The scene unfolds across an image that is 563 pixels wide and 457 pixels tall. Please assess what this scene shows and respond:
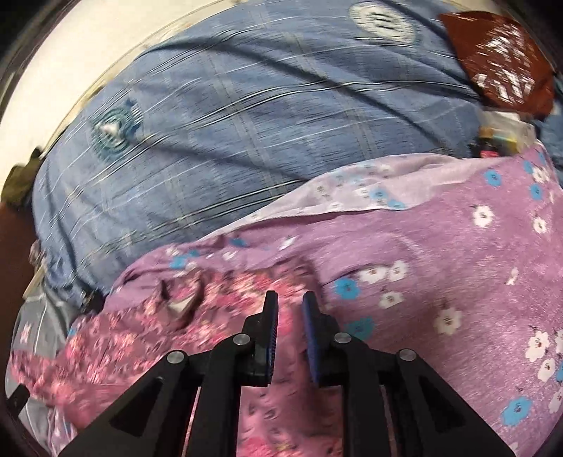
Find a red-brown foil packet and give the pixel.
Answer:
[503,60]

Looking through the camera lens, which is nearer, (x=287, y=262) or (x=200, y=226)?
(x=287, y=262)

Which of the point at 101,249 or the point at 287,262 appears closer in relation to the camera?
the point at 287,262

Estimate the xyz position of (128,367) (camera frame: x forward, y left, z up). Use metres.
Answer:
(0.173, 0.184, -0.153)

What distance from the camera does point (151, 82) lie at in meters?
0.257

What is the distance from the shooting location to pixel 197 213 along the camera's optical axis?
1.078 feet

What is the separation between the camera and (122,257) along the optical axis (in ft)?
1.150

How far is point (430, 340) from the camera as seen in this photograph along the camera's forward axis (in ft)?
0.389

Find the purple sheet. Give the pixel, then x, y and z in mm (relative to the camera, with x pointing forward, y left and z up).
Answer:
(440, 246), at (161, -143, -7)

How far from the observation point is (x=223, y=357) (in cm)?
6.6

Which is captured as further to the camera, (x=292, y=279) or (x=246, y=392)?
(x=292, y=279)

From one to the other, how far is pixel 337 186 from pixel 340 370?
249 millimetres

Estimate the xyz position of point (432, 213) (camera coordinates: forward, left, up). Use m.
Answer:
(0.183, -0.152, 0.026)

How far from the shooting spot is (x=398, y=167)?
0.252 metres

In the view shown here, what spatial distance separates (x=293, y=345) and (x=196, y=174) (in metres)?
0.284

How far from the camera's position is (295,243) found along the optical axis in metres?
0.243

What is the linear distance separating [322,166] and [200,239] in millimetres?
217

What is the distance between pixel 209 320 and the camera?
19.9 centimetres
